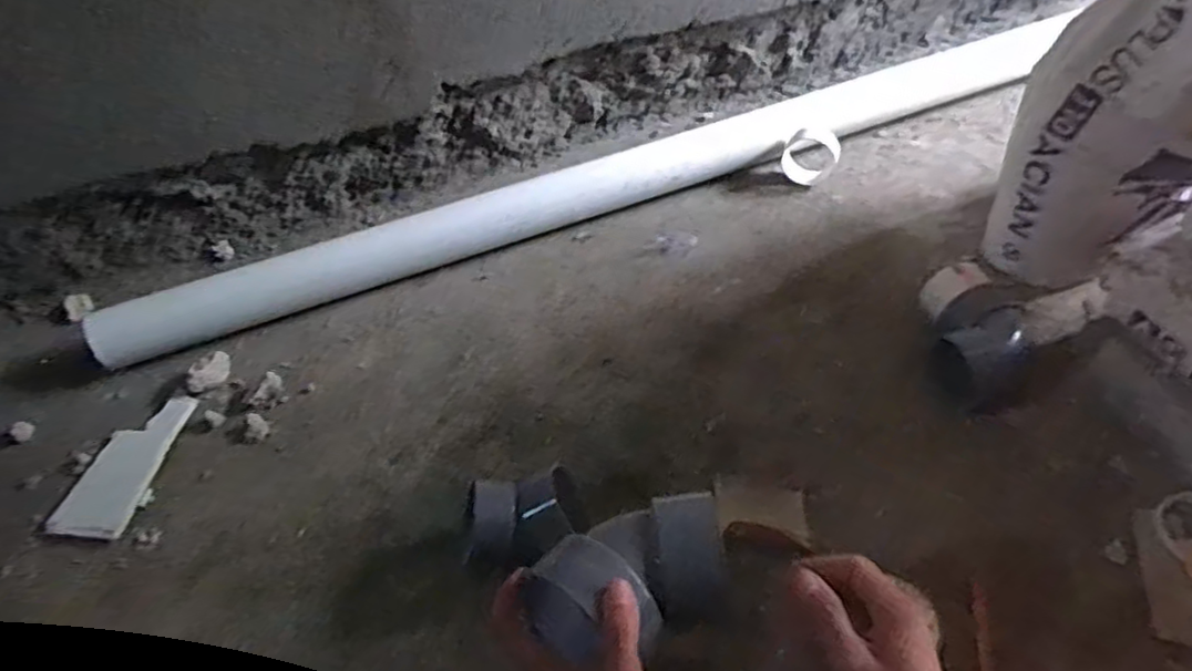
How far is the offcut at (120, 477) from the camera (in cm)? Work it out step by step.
Edges: (185, 396), (75, 537)
Physical size ≈ 23.6 cm
Apparent size = √((185 - 75)² + (537 - 396)²) = 179 px
Focal length ≈ 750 px
Distance from the camera = focal length · physical size / apparent size = 750 · 23.6 / 179 = 98.9 cm
